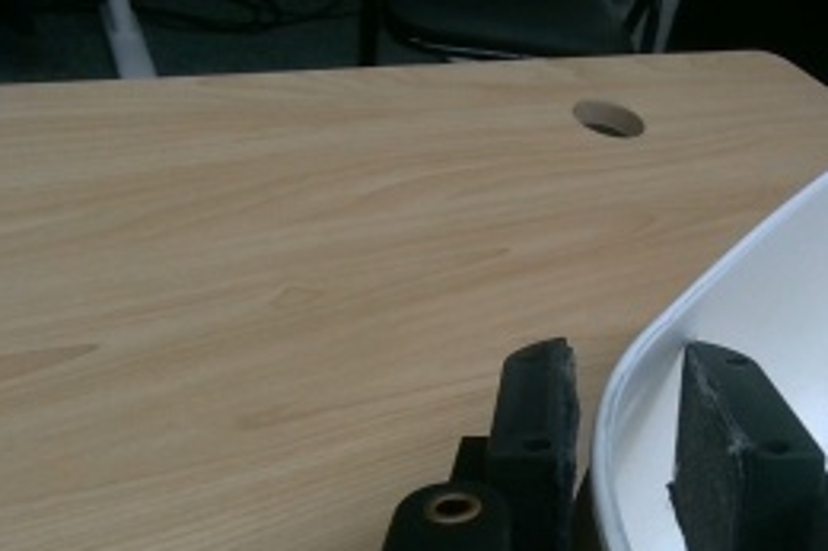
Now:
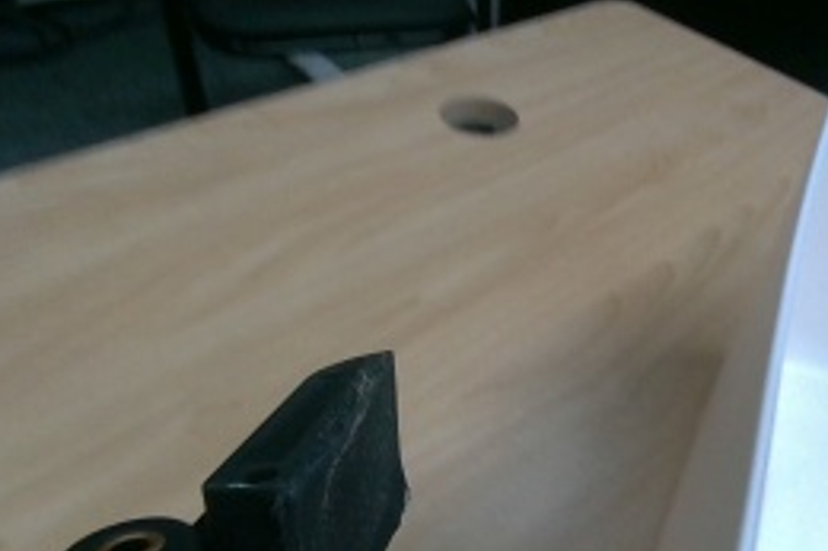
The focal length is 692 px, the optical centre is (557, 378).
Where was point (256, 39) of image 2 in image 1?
[432, 36]
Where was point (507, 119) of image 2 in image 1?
[635, 127]
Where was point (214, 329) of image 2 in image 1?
[321, 230]
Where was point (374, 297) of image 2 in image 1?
[467, 240]
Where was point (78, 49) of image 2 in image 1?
[281, 27]
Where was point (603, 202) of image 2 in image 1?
[704, 214]
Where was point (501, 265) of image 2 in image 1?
[591, 243]
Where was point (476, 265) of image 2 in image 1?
[567, 237]
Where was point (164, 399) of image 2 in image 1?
[261, 273]
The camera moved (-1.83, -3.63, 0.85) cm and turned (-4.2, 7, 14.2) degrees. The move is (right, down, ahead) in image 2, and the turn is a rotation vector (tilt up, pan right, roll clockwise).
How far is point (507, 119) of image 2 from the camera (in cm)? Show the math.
Match in image 1: (635, 127)
Lens distortion: small
Corrected for the turn = (635, 127) rotated by (4.2, -7, -14.2) degrees = (480, 67)
Parallax in y = 67 - 119 = -52 px
Pixels from centre = 67 - 378 = -311 px
Depth = (focal length × move down - pixels from centre × move ahead) / parallax = (692 × (-3.63) - (-311) × 0.85) / (-52) = (-2511.96 - (-264.35)) / (-52) = -2247.61 / (-52) = 43.2 cm
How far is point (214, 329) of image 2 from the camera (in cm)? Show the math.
Match in image 1: (321, 230)
Lens distortion: small
Corrected for the turn = (321, 230) rotated by (4.2, -7, -14.2) degrees = (180, 245)
Parallax in y = 245 - 329 = -84 px
Pixels from centre = 245 - 378 = -133 px
Depth = (focal length × move down - pixels from centre × move ahead) / parallax = (692 × (-3.63) - (-133) × 0.85) / (-84) = (-2511.96 - (-113.05)) / (-84) = -2398.91 / (-84) = 28.6 cm
